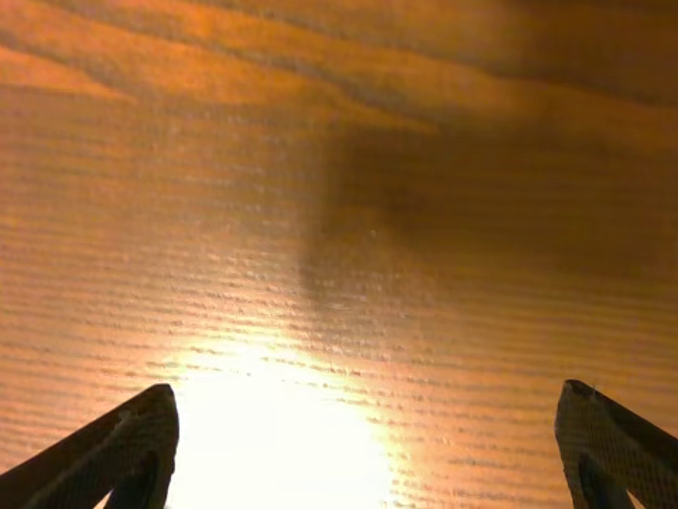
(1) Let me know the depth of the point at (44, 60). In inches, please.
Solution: About 6.2 inches
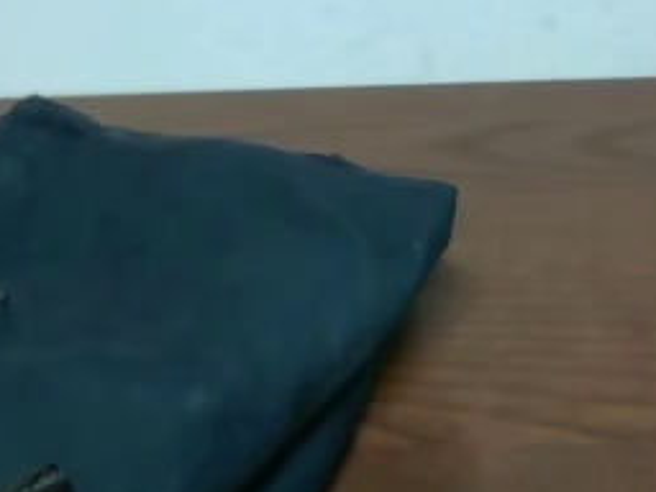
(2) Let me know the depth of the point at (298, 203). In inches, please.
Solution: About 13.0 inches
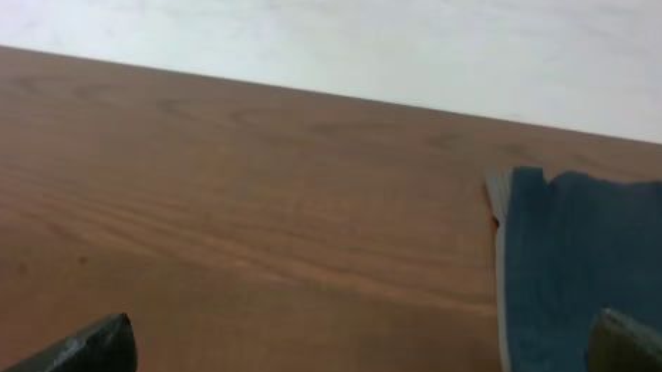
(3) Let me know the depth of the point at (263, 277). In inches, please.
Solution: About 13.2 inches
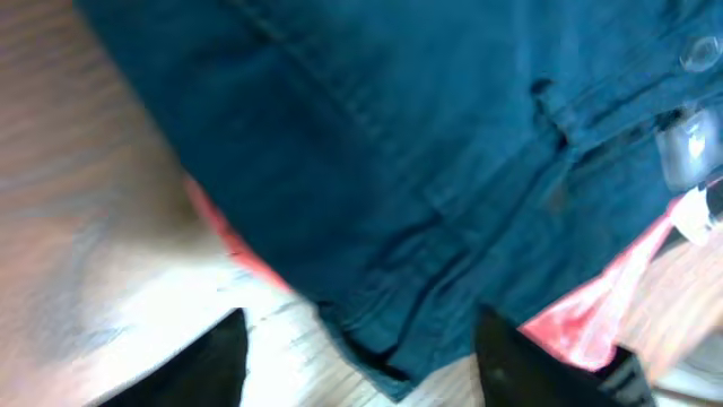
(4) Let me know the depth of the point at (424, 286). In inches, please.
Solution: About 5.4 inches
